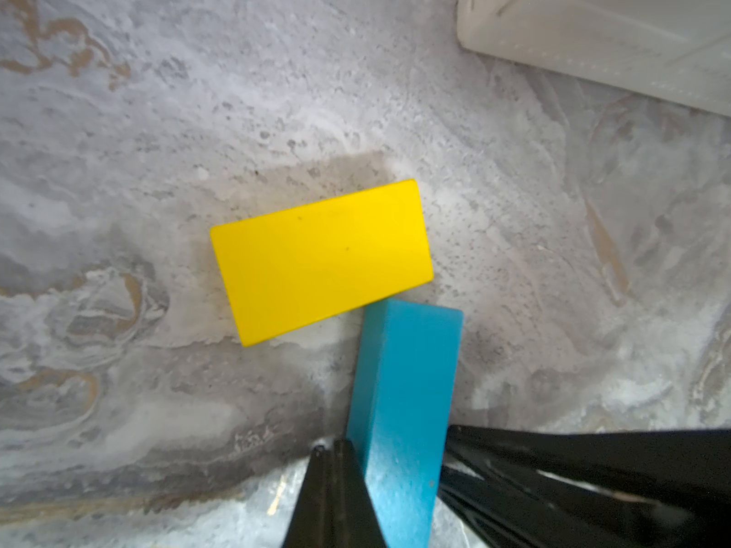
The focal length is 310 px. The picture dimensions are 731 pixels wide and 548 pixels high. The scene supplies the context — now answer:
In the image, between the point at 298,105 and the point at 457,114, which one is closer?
the point at 298,105

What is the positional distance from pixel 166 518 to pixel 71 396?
0.141 feet

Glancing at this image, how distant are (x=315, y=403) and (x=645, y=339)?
0.168 m

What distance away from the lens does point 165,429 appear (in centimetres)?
8.2

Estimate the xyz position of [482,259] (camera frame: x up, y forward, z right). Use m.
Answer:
(0.005, 0.123, 0.044)

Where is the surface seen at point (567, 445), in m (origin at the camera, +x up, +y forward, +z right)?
(-0.049, 0.100, 0.061)

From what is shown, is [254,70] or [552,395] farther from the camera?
[552,395]

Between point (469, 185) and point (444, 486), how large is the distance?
9.8 cm

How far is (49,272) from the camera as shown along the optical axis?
0.069 m

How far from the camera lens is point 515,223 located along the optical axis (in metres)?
0.129

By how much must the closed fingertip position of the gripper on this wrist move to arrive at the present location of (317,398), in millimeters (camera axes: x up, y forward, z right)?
(14, 6, -6)

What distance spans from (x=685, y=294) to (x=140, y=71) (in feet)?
0.826

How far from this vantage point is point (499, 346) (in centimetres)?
13.0

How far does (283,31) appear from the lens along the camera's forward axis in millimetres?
89

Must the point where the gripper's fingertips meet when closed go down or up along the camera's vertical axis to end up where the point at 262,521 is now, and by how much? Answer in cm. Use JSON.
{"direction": "down", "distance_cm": 2.2}

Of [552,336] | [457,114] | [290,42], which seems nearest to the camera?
[290,42]

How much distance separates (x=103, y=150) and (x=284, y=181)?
4.7 centimetres

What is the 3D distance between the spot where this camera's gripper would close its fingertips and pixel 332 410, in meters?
0.013

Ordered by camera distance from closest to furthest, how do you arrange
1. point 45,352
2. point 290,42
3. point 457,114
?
point 45,352, point 290,42, point 457,114

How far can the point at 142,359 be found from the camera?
0.078m

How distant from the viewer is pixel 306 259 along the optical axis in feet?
0.262

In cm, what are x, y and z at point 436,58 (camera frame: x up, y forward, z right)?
(6.9, 11.0, 2.4)

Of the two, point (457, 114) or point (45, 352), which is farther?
point (457, 114)

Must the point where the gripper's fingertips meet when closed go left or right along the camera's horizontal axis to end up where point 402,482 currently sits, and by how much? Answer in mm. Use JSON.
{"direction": "right", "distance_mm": 21}

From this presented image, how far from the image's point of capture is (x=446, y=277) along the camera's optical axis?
117mm

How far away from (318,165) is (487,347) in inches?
3.62

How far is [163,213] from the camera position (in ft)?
0.258
